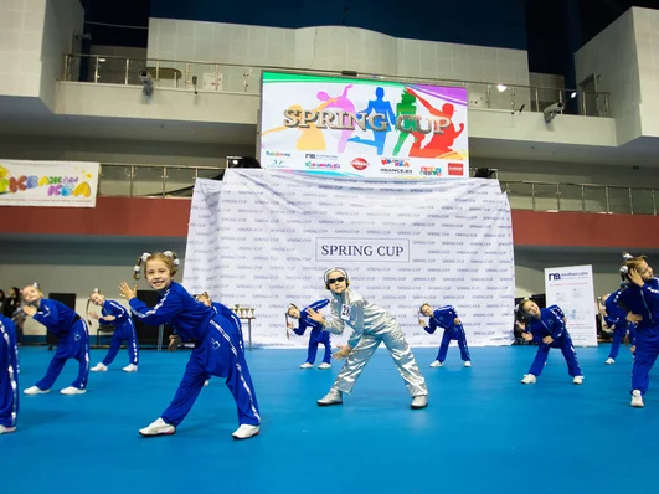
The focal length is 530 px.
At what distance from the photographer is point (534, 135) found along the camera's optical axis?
796 inches

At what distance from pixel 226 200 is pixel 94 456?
1172cm

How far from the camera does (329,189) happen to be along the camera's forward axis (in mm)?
15987

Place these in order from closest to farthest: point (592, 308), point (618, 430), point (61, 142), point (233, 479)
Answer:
point (233, 479) → point (618, 430) → point (592, 308) → point (61, 142)

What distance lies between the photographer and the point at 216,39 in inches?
834

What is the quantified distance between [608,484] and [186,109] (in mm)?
17810

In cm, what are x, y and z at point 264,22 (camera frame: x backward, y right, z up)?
(-2173, -263, 913)

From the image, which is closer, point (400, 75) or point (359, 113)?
point (359, 113)

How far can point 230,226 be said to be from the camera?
15.2 meters

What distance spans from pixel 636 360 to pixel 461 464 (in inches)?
141

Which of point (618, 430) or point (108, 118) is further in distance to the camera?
point (108, 118)

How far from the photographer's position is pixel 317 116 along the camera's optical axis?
1635 centimetres

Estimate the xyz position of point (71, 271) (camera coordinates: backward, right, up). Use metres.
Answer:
(-18.57, -8.92, -0.84)

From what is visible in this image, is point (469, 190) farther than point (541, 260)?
No

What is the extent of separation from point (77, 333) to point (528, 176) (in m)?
19.7

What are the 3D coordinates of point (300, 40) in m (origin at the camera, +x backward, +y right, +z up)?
(-21.01, -1.12, 8.15)

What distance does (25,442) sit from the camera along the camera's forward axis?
4434mm

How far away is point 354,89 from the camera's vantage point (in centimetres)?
1678

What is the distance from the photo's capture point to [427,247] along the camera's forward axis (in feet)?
52.9

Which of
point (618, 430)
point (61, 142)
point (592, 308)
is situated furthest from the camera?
point (61, 142)

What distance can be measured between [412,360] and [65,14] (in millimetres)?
18774

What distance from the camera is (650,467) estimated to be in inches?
140

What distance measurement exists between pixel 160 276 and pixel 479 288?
13.1 metres
